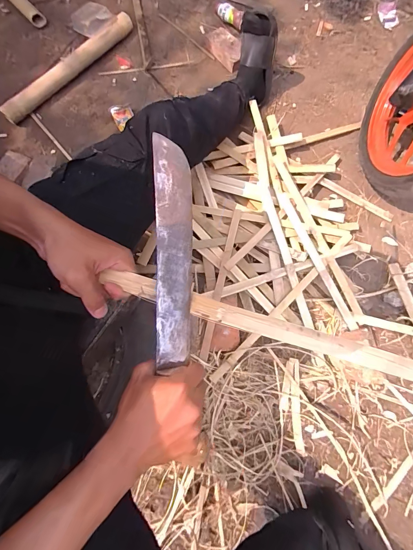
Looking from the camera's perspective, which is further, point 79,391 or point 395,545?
point 395,545

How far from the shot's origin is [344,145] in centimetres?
95.2

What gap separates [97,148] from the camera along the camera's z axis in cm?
55.4

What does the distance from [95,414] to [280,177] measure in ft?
2.375

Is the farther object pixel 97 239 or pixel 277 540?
pixel 277 540

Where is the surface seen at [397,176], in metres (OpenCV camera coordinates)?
(0.493, -0.255, 0.752)

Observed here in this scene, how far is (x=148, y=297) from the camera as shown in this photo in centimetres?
37.9

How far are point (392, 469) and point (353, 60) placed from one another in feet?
4.090

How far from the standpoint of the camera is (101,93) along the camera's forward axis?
1.056 metres

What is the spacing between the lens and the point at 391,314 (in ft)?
2.719

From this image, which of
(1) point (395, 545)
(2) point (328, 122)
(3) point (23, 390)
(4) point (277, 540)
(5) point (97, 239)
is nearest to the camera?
(5) point (97, 239)

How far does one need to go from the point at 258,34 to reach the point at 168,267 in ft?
2.689

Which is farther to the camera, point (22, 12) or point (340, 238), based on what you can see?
point (22, 12)

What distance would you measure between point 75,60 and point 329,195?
0.975m

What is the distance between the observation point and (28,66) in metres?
1.117

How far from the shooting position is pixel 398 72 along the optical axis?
82.2 cm

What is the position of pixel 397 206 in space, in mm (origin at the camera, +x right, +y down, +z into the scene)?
(582, -212, 895)

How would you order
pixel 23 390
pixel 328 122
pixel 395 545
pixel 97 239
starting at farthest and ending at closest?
pixel 328 122, pixel 395 545, pixel 23 390, pixel 97 239

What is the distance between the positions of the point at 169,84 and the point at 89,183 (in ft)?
2.344

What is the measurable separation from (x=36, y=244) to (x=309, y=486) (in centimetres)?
79.6

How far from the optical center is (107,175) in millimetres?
543

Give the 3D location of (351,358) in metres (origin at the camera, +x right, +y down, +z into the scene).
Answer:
(0.171, 0.096, 0.365)

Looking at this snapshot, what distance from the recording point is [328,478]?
770 millimetres
